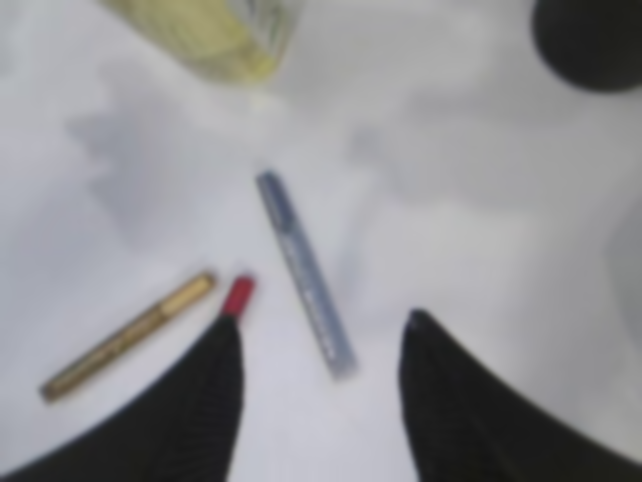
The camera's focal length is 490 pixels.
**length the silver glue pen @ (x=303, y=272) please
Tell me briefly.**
The estimate for the length of the silver glue pen @ (x=303, y=272) is 130 mm.

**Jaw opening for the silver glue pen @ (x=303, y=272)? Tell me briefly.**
The span of the silver glue pen @ (x=303, y=272) from edge to edge is 17 mm.

